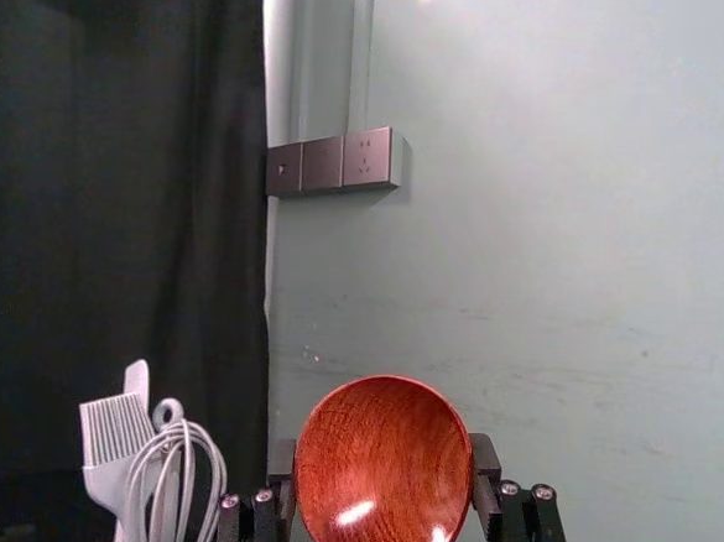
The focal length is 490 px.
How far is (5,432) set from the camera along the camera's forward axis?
26.10 inches

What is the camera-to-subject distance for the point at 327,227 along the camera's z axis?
2.794 ft

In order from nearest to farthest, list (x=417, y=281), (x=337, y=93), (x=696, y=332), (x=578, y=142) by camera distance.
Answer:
(x=696, y=332)
(x=578, y=142)
(x=417, y=281)
(x=337, y=93)

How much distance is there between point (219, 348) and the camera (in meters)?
0.859

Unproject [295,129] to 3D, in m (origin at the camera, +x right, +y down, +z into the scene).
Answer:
(-0.122, -0.259, 0.888)

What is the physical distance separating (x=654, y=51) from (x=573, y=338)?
1.192 feet

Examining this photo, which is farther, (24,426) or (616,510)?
(24,426)

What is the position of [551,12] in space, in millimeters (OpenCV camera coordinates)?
(255, -348, 661)

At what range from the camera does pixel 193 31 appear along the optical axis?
81.3 centimetres

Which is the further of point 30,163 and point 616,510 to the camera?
point 30,163

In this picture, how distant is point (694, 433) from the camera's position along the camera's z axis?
560 millimetres

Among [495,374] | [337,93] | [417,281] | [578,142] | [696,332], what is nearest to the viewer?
[696,332]

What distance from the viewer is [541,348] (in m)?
0.653

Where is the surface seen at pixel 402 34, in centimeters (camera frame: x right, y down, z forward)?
(6.5, -37.9, 78.1)

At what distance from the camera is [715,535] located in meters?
0.547

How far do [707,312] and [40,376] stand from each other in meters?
0.877

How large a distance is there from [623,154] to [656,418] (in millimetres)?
323

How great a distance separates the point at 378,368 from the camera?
0.788 meters

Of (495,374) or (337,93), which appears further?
(337,93)

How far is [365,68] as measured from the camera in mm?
816

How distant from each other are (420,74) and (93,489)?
2.330ft

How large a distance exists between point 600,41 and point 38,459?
96.8 cm

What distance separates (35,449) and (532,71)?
2.919ft
